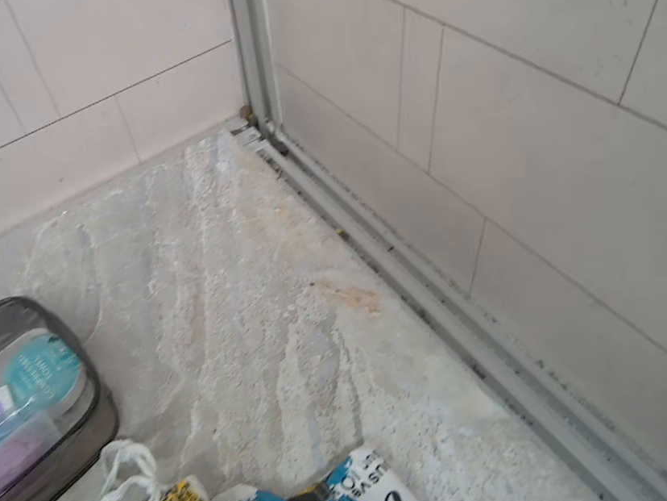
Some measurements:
spatial distance the point at column 263, row 356 to the point at column 39, row 496 (cm): 17.7
the point at column 263, row 356 distance from viewpoint (cm): 41.4
distance from camera to the point at column 362, row 96 (cm): 47.9
the point at column 370, row 323 z-depth (cm): 43.0
sensor-to-point at column 458, row 404 distance (cm): 38.7
Euclidean distance the point at column 220, row 375 to the point at column 416, row 413 (cm): 14.3
